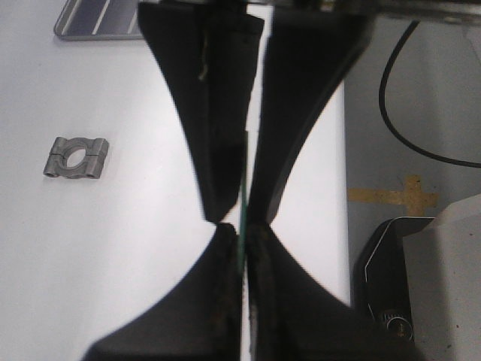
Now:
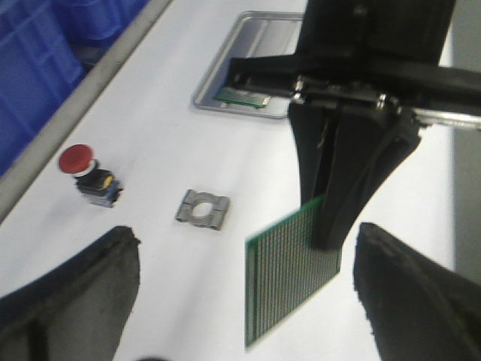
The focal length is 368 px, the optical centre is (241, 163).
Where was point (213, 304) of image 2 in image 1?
[96, 260]
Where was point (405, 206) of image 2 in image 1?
hidden
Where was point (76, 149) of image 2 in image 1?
out of view
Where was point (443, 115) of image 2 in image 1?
moved
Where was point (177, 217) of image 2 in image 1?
[46, 172]
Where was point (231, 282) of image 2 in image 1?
[116, 232]
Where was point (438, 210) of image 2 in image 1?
[332, 114]
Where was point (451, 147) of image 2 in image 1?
hidden
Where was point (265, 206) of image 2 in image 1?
[150, 141]
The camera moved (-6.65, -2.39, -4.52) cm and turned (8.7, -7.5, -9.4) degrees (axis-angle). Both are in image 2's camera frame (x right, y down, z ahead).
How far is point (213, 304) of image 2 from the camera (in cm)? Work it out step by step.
Same point in image 1: (96, 260)
Lens distortion: small
Corrected for the turn = (96, 260) rotated by (-8.7, 7.5, 9.4) degrees = (125, 295)
Disparity in x = 125 − 213 = -88 px
Pixels from centre = 125 − 241 = -116 px
Depth = (focal length × move right − pixels from centre × move ahead) / disparity = (368 × (-6.65) − (-116) × (-4.52)) / (-88) = (-2447.2 − 524.32) / (-88) = -2971.52 / (-88) = 33.8 cm
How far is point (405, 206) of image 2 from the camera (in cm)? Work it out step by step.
Same point in image 1: hidden, so can't triangulate
Depth by eye ≈ 37.3 cm
